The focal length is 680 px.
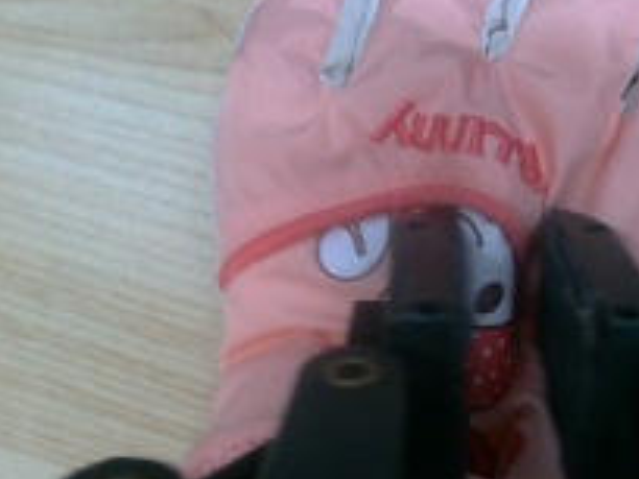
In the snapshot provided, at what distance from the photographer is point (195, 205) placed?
141 mm

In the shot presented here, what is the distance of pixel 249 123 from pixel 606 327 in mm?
66

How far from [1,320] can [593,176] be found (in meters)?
0.109

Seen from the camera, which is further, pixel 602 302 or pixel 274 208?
pixel 274 208

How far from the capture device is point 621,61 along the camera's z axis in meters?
0.101

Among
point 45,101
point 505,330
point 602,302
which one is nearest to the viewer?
point 602,302

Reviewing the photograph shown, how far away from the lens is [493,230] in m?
0.096

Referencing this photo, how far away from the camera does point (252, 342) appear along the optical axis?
0.333 feet

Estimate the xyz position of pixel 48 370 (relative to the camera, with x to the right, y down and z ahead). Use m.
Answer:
(-0.048, 0.024, 0.132)

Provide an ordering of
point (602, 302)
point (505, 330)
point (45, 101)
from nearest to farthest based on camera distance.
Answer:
point (602, 302) < point (505, 330) < point (45, 101)

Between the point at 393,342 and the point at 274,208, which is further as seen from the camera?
the point at 274,208

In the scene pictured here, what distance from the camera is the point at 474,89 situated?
0.338 feet

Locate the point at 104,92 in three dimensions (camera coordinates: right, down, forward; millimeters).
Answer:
(-44, -31, 152)

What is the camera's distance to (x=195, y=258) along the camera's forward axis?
5.40 inches

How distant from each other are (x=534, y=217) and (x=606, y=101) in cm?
2.2

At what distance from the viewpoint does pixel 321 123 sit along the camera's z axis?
10.7cm

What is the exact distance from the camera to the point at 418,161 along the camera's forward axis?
0.100 meters

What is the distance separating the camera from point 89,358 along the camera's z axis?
0.132 m

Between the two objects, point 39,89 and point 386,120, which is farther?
point 39,89

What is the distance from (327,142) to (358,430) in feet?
0.178

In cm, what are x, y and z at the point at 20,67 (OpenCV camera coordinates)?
(-6.2, -3.7, 15.6)
